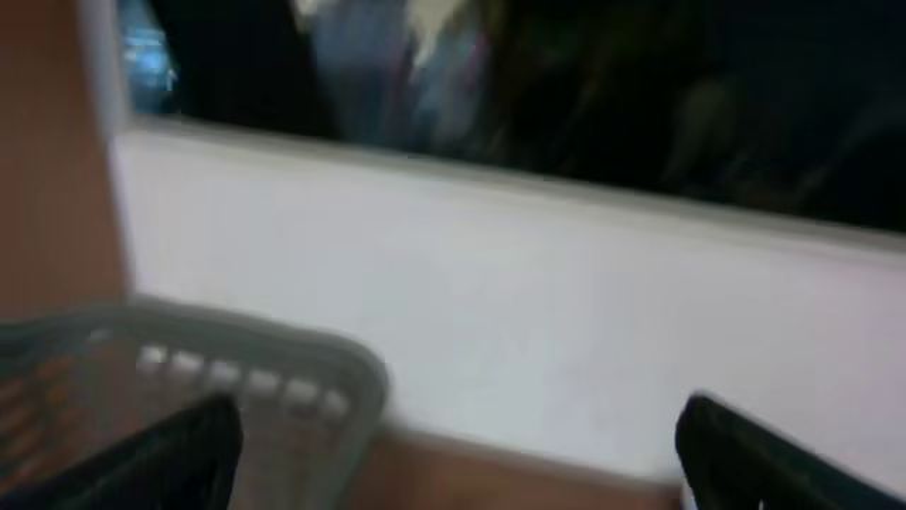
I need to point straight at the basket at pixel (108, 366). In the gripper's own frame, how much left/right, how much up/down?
29.7 centimetres left, 18.4 centimetres down
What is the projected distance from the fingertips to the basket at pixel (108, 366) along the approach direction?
23.6 centimetres
